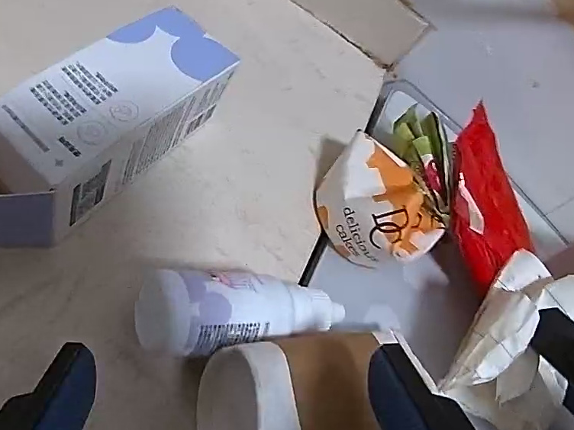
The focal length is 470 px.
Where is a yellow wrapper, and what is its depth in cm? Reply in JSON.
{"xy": [374, 219], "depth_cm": 16.7}
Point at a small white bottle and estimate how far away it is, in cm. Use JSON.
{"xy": [188, 312], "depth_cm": 11.8}
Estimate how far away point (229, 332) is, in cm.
12.5
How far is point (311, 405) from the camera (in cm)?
11.1
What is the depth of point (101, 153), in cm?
12.2
